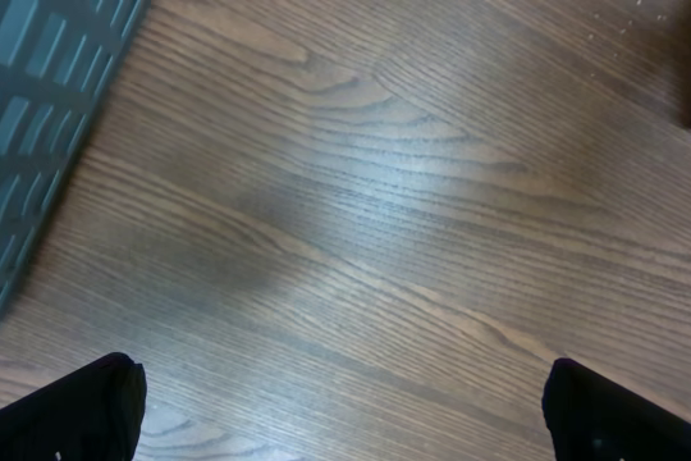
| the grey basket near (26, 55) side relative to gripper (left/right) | Left. |
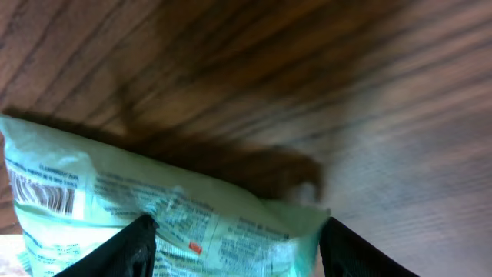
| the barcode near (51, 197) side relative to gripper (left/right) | Left. |
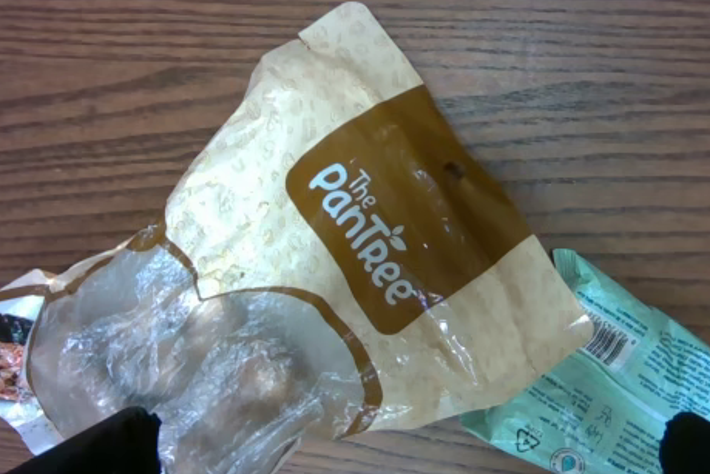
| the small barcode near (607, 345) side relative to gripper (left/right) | Right. |
